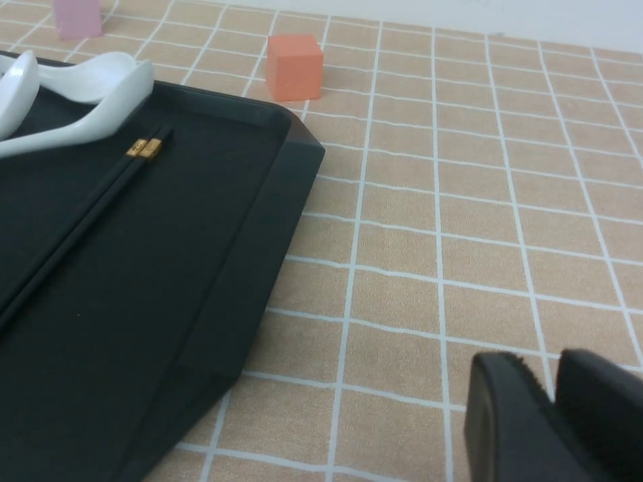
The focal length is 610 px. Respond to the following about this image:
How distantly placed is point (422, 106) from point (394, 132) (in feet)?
0.146

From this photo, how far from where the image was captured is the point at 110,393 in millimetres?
241

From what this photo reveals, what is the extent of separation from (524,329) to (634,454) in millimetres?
209

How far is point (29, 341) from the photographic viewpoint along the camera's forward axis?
0.832 ft

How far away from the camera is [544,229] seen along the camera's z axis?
0.356 meters

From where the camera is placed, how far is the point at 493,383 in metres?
0.100

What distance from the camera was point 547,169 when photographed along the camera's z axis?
0.402m

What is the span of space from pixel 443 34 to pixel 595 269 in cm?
28.4

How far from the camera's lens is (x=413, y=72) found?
0.481 m

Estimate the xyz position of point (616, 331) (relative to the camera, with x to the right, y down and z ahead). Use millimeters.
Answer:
(142, 44, 304)

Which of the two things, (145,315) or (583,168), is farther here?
(583,168)

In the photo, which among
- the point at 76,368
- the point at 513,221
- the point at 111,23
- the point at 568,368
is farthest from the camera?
the point at 111,23

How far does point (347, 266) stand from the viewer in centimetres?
31.5

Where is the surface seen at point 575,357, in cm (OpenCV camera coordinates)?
(4.6, 2.1, 11.5)

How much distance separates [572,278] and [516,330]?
2.15 inches

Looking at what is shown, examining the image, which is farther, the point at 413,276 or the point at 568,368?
the point at 413,276

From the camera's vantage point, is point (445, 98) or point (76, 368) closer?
point (76, 368)

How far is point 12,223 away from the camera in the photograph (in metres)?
0.302

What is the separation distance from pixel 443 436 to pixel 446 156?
0.204m

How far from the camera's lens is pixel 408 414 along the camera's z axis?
256 mm

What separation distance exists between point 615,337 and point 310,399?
15.3 centimetres

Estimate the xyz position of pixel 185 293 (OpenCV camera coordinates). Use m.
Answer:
(-0.064, 0.025, 0.284)

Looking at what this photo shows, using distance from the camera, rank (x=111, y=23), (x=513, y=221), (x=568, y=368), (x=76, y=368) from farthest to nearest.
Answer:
(x=111, y=23) → (x=513, y=221) → (x=76, y=368) → (x=568, y=368)
